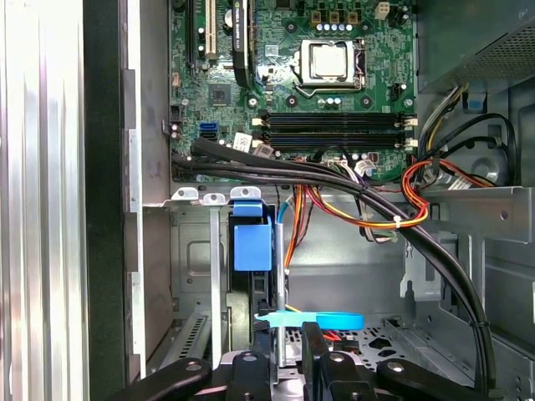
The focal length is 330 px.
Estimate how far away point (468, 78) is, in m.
0.304
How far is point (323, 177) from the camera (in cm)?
26.8
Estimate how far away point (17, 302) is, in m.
0.339
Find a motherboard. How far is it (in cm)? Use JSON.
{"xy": [287, 79], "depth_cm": 33.2}
